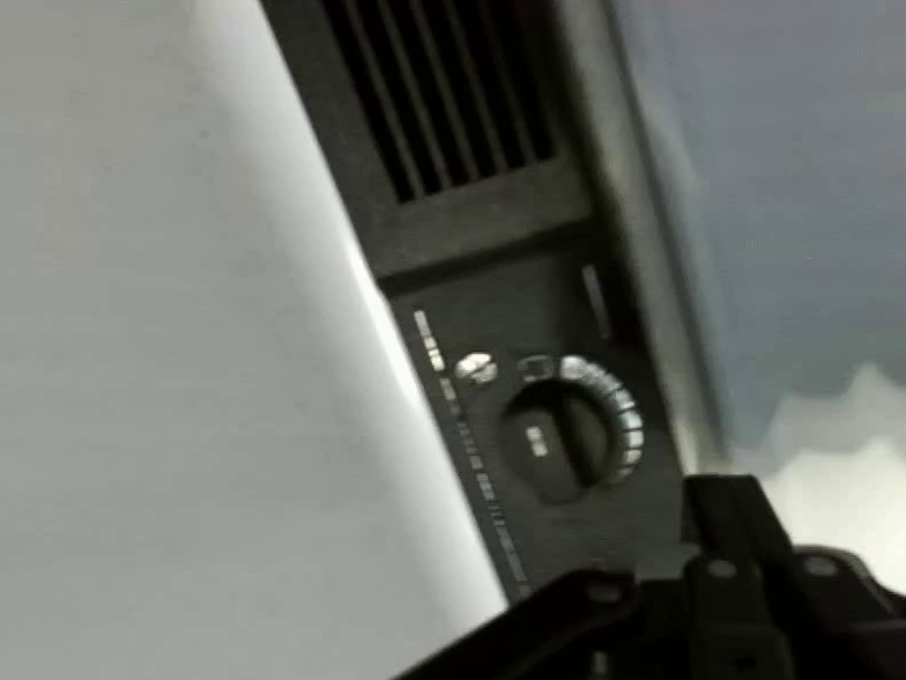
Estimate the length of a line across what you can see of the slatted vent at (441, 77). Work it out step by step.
Real span: about 3.2 cm
Edge pixels: (361, 102), (525, 52)
Apparent span = sqrt((525 - 361)^2 + (102 - 52)^2) = 171 px
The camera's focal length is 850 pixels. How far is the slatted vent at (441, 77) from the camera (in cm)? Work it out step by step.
Depth = focal length * real span / apparent span = 850 * 3.2 / 171 = 15.9 cm
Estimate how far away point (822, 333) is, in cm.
16.9
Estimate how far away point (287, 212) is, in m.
0.169
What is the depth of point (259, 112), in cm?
16.2
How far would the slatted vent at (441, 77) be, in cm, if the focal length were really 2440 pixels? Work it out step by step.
Depth = focal length * real span / apparent span = 2440 * 3.2 / 171 = 45.7 cm
